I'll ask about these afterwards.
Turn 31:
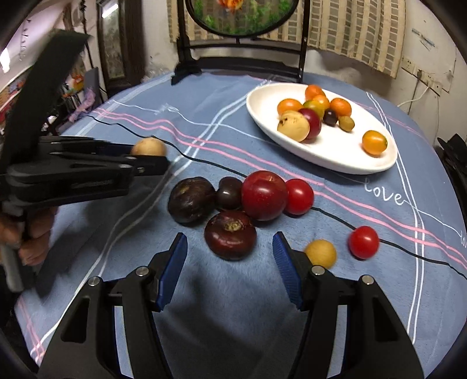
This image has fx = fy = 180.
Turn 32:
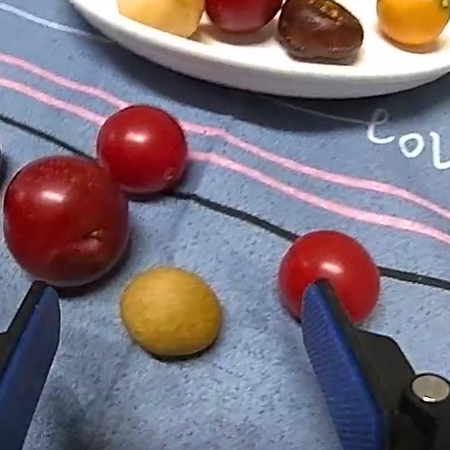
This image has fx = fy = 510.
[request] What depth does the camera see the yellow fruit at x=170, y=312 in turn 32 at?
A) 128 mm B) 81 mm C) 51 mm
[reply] A
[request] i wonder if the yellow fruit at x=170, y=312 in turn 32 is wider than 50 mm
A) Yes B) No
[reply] B
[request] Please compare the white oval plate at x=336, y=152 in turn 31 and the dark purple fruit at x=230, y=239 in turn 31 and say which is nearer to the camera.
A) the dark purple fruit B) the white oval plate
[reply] A
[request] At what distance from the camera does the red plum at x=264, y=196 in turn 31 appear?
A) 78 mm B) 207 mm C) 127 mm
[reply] C
